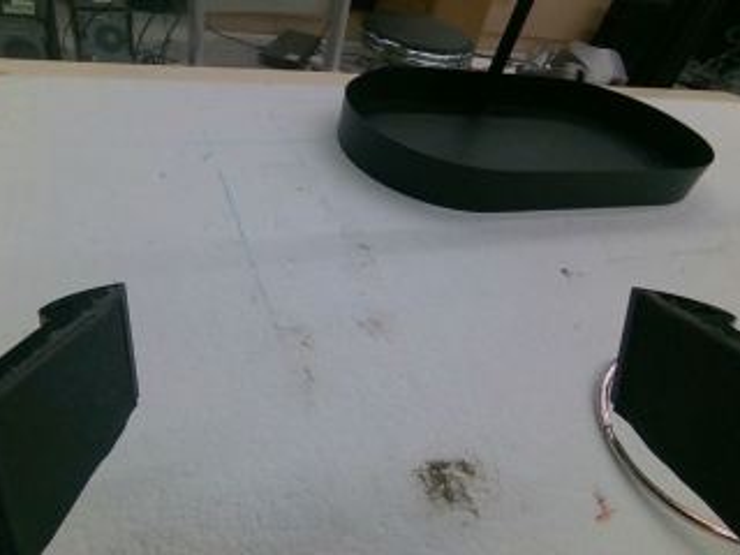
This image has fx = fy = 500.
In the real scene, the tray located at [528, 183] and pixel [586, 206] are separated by 6 centimeters, point to point.
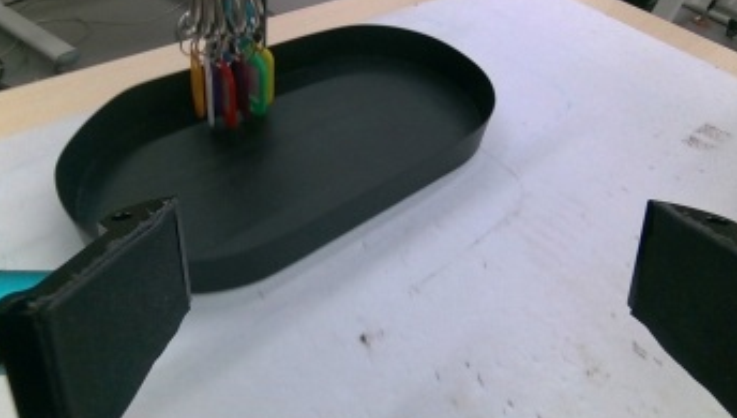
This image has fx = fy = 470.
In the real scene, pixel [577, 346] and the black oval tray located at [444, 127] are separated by 18 centimeters, point to point.
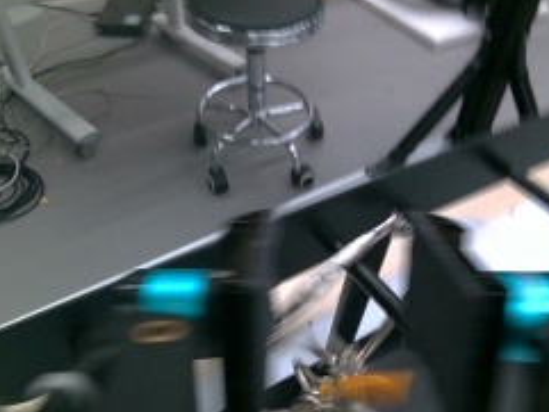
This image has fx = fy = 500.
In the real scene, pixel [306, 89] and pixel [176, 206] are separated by 66 centimeters, point to point.
